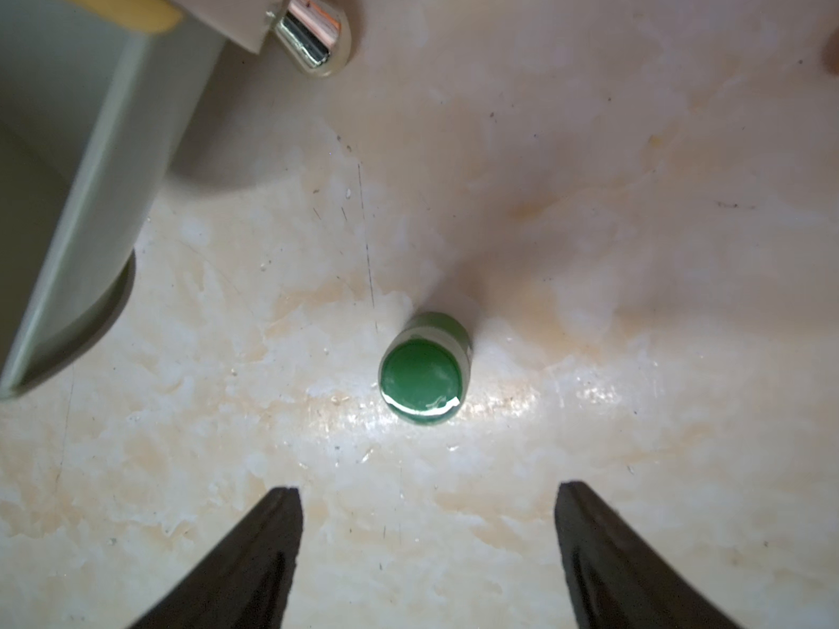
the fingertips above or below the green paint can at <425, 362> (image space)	Below.
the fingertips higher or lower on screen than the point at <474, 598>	Higher.
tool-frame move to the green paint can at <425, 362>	Left by 0.00 meters, up by 0.02 meters, forward by 0.04 meters.
